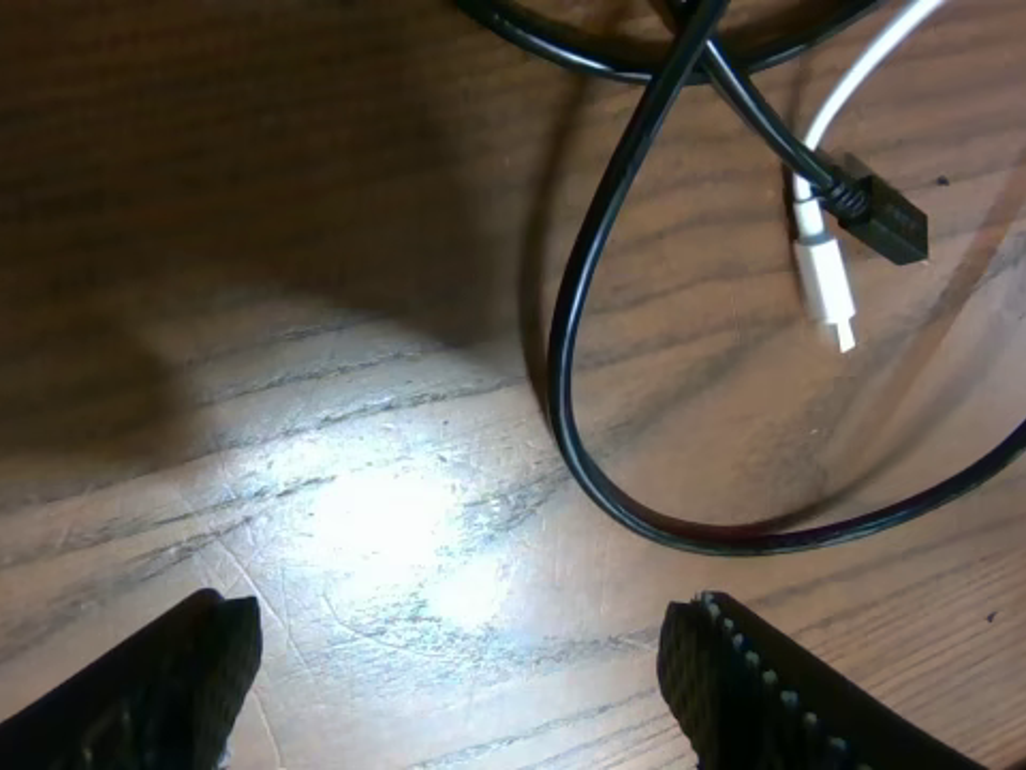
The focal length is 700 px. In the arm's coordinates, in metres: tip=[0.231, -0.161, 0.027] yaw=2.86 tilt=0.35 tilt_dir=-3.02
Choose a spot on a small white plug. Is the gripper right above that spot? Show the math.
Small white plug: at (815, 249)
Spot straight below the gripper: (388, 501)
Offset right in the image ≈ 0.089 m
Offset up in the image ≈ 0.044 m
Image right, in the arm's axes = (cos(yaw), sin(yaw)) = (cos(2.86), sin(2.86)) = (-0.961, 0.278)
Image up, in the arm's axes = (-sin(yaw), cos(yaw)) = (-0.278, -0.961)
Move = offset right · image right + offset up · image up = 0.089 · (-0.961, 0.278) + 0.044 · (-0.278, -0.961) = (-0.098, -0.018) m
Target = tip + move = (0.231, -0.161) + (-0.098, -0.018) = (0.133, -0.179) m
Distance to move = √((-0.098)² + (-0.018)²) = 0.100 m
Lined up (within 0.02 m)? 0.100 ≥ 0.02, so no
